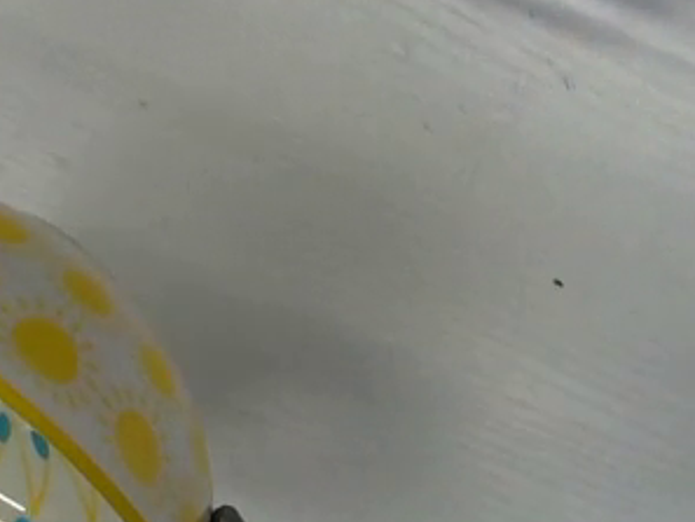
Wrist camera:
Prompt: Compare the depth of the spot at pixel (x=108, y=300) and the spot at pixel (x=600, y=382); which is closer to the camera? Tell me briefly.
Response: The spot at pixel (x=108, y=300), by the look of it.

Prompt: Please determine how far apart the spot at pixel (x=658, y=186) and the spot at pixel (x=108, y=300) are. [metres] Round it. Answer in a sentence.
Response: It comes to 0.16 m.

Prompt: Compute the depth of the spot at pixel (x=396, y=265) in camera coordinates. [metres] Round it. Tell me briefly.
Response: 0.25 m from the camera.

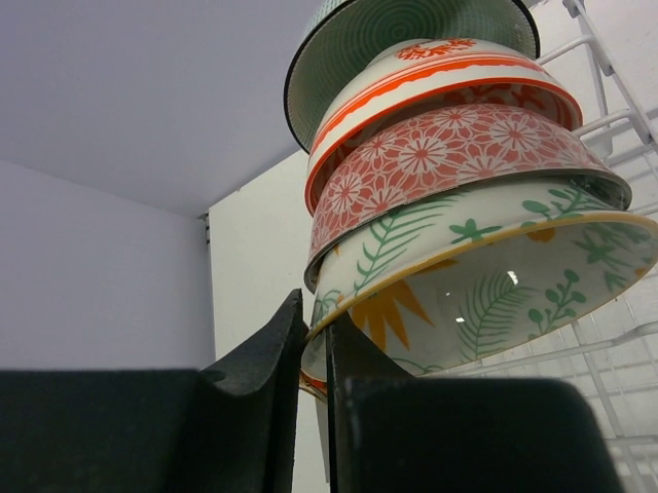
Prompt: Compare the depth of the spot at pixel (x=373, y=106) and the spot at pixel (x=137, y=213); which is closer to the camera? Tell me briefly.
Response: The spot at pixel (x=373, y=106), by the look of it.

Prompt: Please determine how far apart the spot at pixel (x=627, y=298) and the spot at pixel (x=137, y=213) are. [metres] Round it. Answer in a sentence.
Response: It comes to 0.73 m.

Prompt: Compute the depth of the spot at pixel (x=14, y=175) in camera coordinates. [metres] Round it. Tell me briefly.
Response: 0.58 m from the camera.

